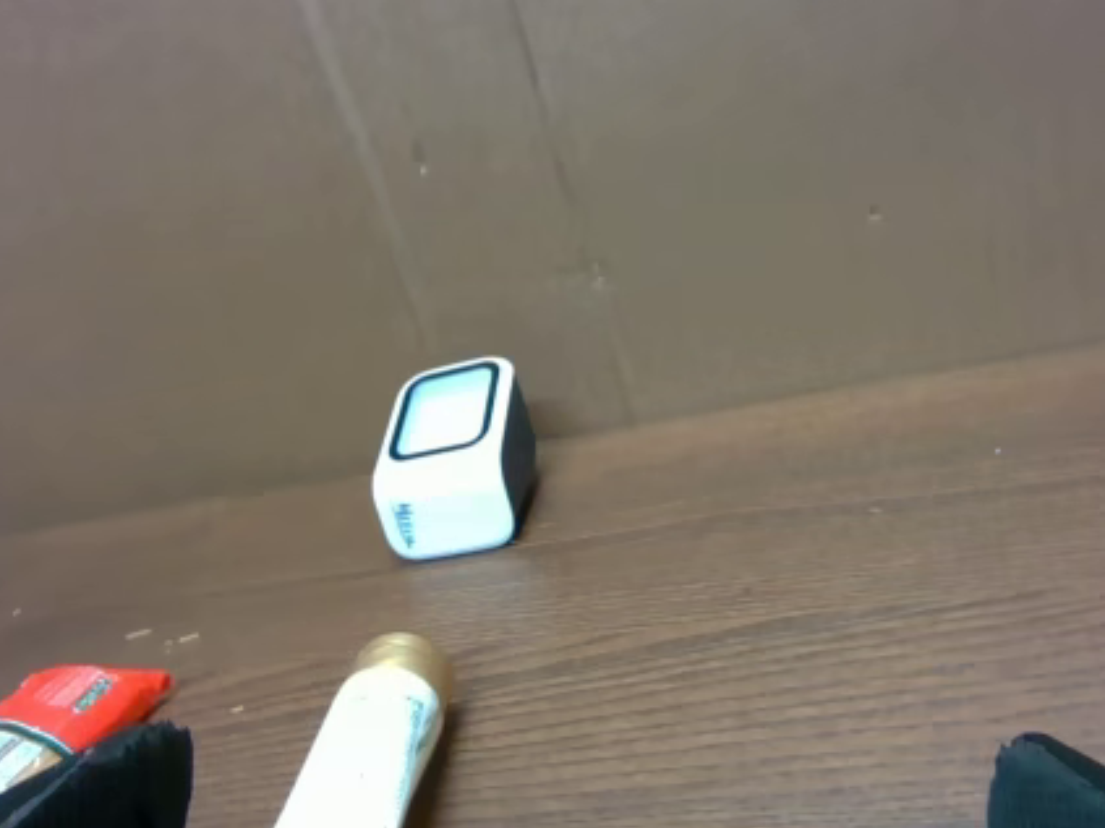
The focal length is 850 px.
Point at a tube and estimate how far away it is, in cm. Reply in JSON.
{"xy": [351, 790], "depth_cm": 32.4}
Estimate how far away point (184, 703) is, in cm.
48.7
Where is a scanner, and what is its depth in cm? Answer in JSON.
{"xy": [455, 458], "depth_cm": 53.8}
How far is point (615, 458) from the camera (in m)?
0.619
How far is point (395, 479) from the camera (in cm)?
54.4
